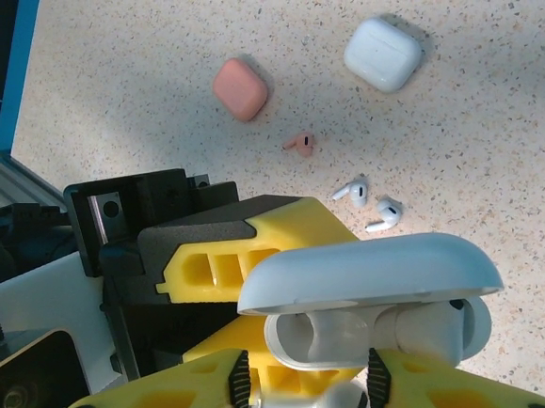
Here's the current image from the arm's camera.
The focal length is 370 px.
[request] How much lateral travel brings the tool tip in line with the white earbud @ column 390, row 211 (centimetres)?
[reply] 6.8 centimetres to the right.
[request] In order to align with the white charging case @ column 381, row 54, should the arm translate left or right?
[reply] Right.
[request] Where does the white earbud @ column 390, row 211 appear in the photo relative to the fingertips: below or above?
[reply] Above.
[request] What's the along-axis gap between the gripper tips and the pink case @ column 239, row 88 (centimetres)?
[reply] 30.6 centimetres.
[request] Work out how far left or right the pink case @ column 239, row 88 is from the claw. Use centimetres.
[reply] 6.3 centimetres to the left.
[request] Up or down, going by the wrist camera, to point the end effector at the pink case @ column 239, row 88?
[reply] Up.
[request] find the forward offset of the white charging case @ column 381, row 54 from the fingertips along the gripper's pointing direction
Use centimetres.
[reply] 25.3 centimetres.
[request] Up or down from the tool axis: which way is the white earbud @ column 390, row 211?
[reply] Down.
